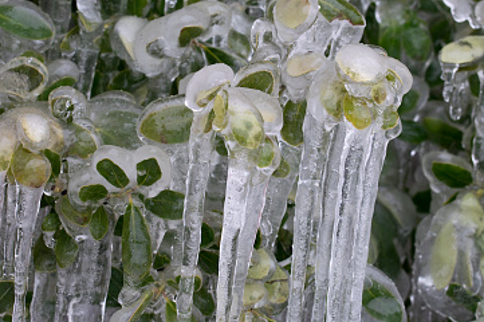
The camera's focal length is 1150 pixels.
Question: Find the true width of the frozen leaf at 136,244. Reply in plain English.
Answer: Somewhere near 1.6 cm.

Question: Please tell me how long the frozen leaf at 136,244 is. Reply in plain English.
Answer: 4.3 cm.

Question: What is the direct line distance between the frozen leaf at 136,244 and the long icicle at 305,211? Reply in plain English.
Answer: 9.8 cm

